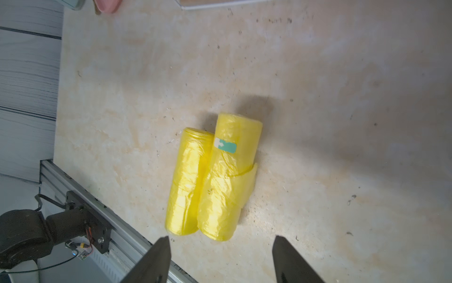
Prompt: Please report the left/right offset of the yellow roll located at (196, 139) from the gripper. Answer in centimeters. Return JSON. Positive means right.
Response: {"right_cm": -3.3}

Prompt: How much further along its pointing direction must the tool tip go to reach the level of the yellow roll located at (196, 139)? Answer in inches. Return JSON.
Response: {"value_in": 4.5}

